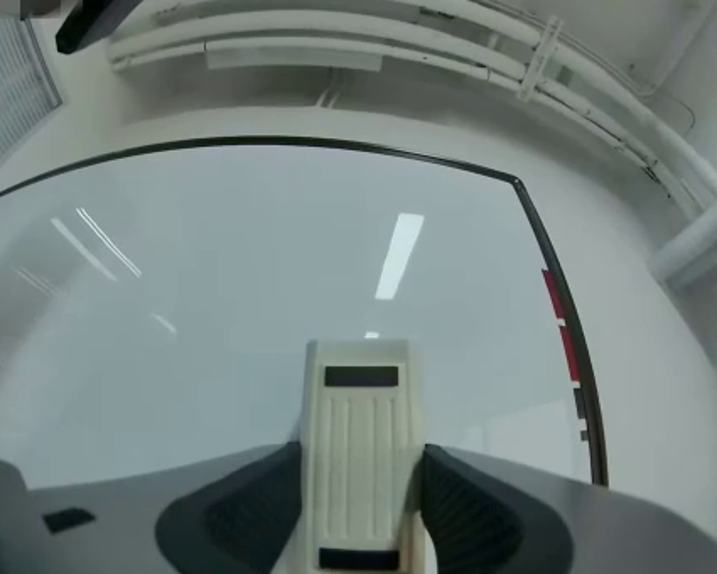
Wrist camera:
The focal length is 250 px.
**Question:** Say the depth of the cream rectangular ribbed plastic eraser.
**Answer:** The depth is 3.4 in.

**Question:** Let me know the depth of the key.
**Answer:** This image doesn't seem to have a key in it.

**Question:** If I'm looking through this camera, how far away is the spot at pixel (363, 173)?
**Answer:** Roughly 11.5 in from the viewpoint.

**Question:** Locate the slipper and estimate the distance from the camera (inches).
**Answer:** I'd need a view that shows the slipper, and this one doesn't.

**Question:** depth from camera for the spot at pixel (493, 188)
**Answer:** Close to 12.3 in.

